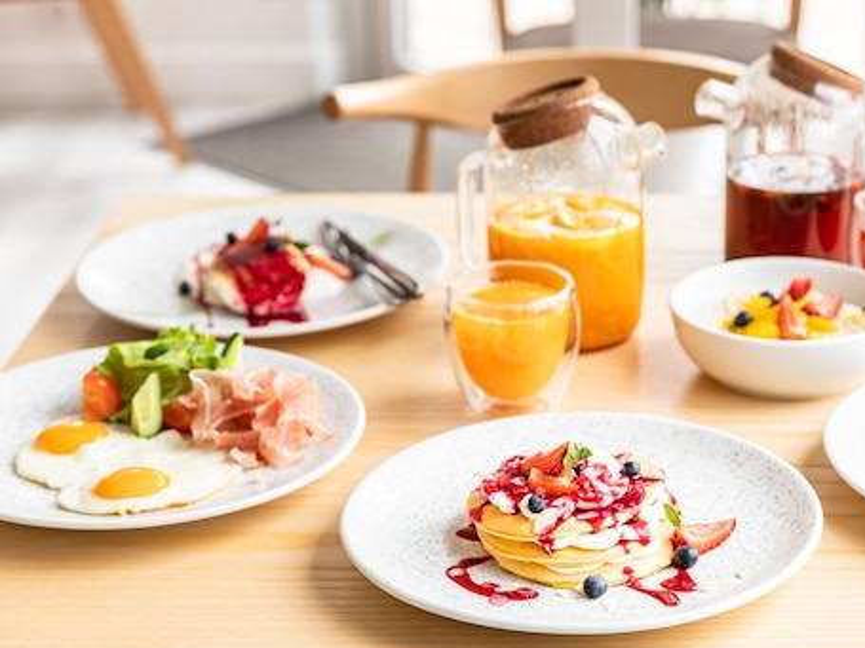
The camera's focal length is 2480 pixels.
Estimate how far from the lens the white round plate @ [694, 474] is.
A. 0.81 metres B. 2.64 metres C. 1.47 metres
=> C.
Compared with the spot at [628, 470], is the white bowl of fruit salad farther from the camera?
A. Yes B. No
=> A.
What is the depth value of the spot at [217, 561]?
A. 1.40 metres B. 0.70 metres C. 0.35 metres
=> A.
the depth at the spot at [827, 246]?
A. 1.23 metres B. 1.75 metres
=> B.
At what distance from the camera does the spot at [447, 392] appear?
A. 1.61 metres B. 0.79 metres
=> A.
